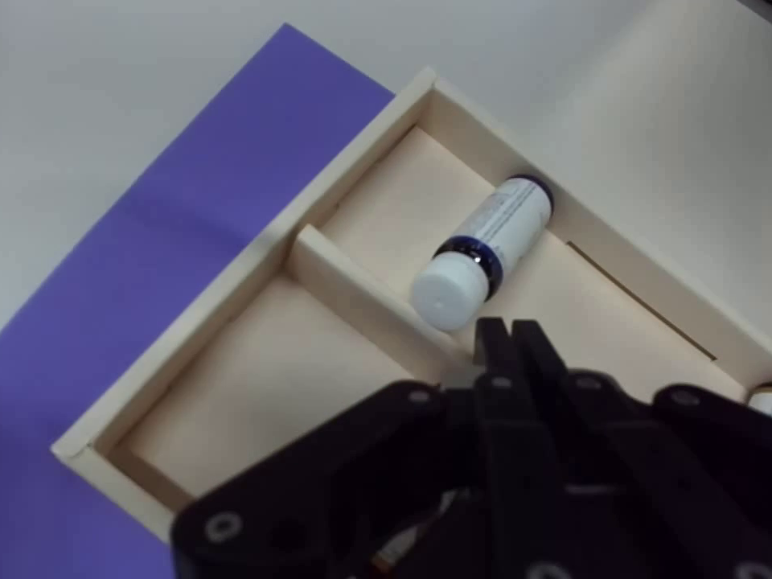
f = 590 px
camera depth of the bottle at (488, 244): 194 mm
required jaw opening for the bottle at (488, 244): 22 mm
